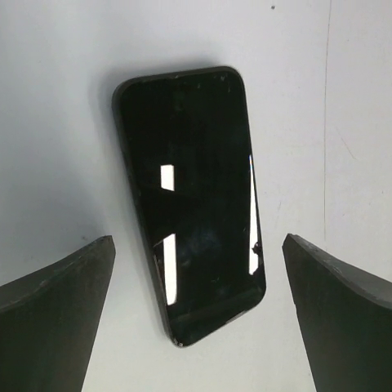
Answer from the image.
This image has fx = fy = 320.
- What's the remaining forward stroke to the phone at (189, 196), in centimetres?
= 2.7
